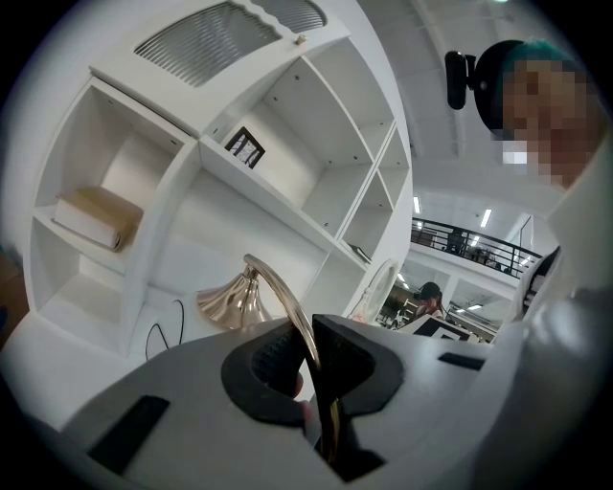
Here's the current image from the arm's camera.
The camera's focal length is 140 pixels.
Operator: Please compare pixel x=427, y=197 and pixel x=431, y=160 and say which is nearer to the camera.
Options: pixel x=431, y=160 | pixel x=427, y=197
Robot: pixel x=431, y=160
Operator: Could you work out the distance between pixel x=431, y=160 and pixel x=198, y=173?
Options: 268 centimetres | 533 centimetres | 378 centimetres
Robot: 533 centimetres
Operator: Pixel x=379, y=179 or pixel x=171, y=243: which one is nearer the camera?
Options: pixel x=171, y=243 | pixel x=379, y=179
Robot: pixel x=171, y=243
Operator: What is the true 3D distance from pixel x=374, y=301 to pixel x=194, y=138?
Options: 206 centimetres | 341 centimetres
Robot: 206 centimetres
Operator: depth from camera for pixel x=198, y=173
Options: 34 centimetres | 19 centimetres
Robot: 34 centimetres
